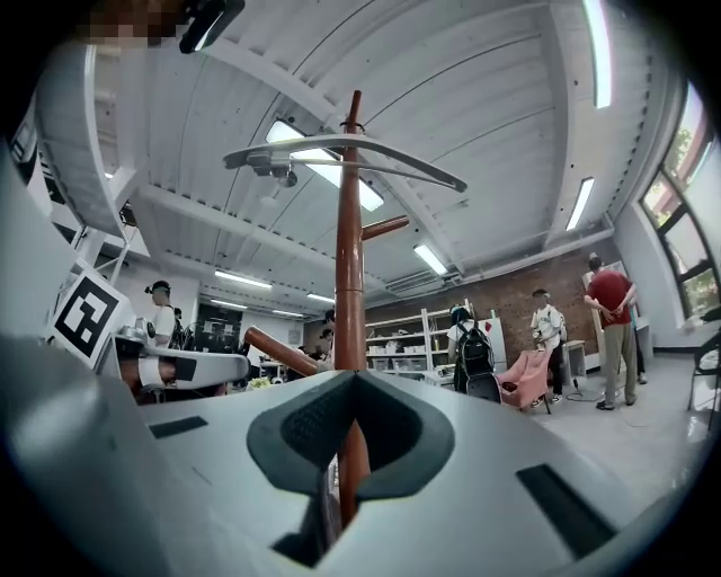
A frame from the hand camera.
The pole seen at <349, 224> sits 0.20m from the camera.
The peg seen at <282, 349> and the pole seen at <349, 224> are 0.15m apart.
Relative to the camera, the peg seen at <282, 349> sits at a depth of 0.14m.
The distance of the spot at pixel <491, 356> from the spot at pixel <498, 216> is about 2.11m.
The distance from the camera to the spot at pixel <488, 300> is 3.20m.
